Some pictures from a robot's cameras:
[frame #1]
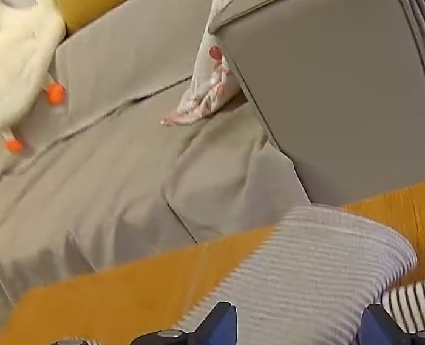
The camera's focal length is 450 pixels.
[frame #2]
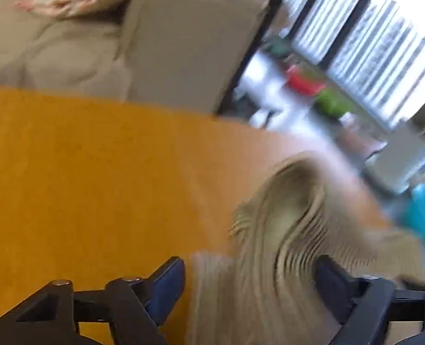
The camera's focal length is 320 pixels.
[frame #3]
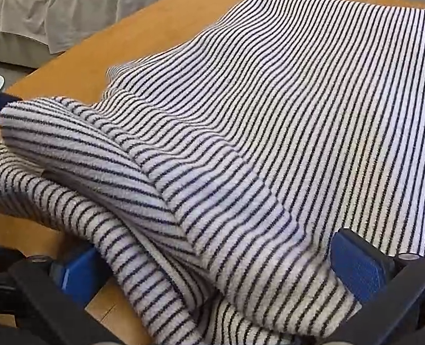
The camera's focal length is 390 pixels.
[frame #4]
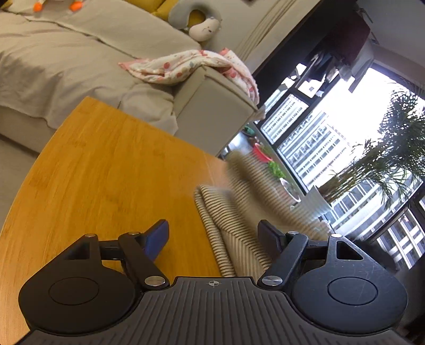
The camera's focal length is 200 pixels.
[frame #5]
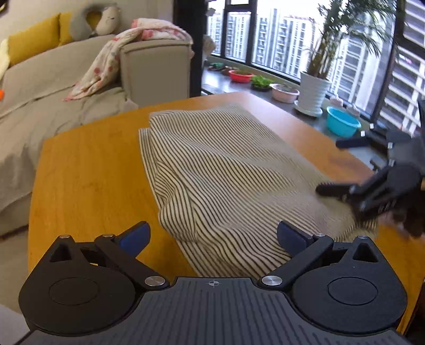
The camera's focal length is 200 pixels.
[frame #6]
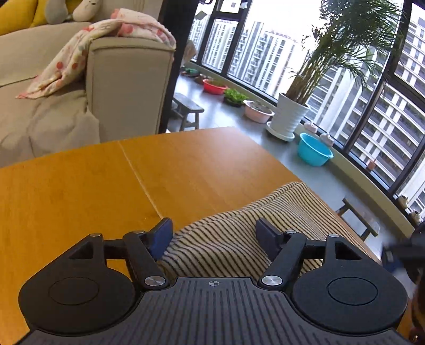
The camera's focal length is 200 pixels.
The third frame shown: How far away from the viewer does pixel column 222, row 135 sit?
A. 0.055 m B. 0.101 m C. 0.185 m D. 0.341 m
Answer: C. 0.185 m
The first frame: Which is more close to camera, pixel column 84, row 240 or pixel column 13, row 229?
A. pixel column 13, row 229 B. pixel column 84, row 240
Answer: B. pixel column 84, row 240
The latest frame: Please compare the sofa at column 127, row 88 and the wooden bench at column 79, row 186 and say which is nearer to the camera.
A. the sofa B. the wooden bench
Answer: B. the wooden bench
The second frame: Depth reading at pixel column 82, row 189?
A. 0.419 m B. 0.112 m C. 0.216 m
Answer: C. 0.216 m
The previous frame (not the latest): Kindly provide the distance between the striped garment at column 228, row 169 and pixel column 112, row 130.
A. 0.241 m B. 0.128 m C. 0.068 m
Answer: A. 0.241 m
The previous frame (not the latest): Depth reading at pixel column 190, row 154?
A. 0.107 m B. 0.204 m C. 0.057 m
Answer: B. 0.204 m
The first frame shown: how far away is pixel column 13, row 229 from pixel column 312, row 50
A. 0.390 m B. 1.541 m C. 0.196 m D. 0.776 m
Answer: D. 0.776 m
